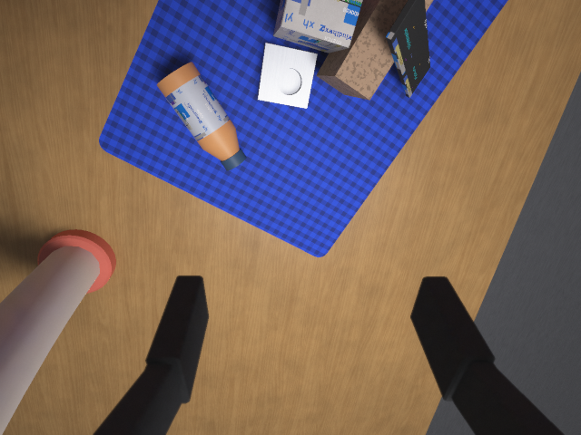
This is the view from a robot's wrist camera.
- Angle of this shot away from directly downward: 24°
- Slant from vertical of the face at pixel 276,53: 90°
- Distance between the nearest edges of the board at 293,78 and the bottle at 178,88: 4cm
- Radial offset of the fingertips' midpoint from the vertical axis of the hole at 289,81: 6cm
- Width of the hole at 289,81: 3cm
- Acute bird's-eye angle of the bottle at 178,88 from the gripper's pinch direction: 58°
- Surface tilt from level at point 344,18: 0°
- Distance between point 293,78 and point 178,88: 13cm
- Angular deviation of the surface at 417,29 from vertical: 37°
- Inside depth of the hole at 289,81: 1cm
